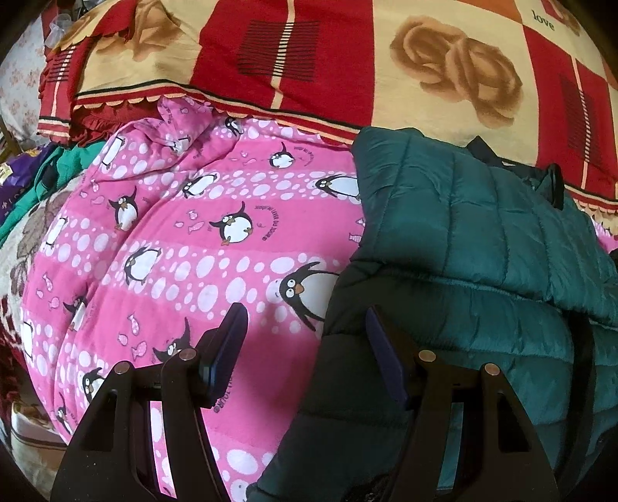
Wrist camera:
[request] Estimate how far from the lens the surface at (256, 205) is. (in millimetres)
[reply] 244 millimetres
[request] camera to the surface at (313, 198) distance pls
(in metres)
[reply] 0.239 metres
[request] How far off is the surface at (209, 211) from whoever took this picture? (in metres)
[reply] 0.251 metres
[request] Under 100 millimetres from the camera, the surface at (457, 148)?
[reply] no
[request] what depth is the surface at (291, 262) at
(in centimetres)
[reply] 18.2 centimetres
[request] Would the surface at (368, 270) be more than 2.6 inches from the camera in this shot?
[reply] yes
